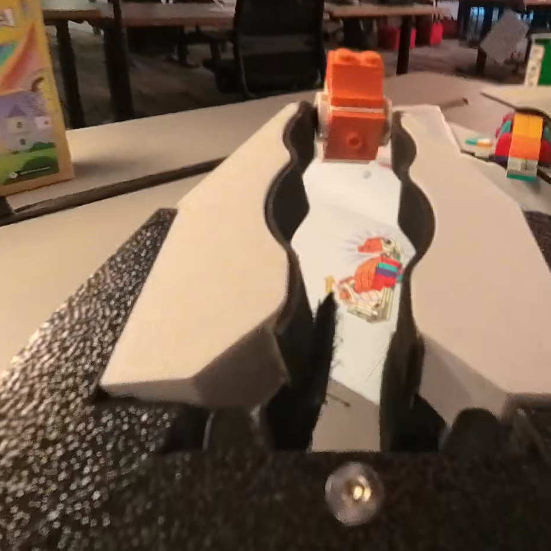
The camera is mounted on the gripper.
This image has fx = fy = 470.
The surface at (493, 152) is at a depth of 265 mm.
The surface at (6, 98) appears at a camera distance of 338 mm.
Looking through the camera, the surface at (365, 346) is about 233 mm away.
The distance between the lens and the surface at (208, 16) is 2106 mm.
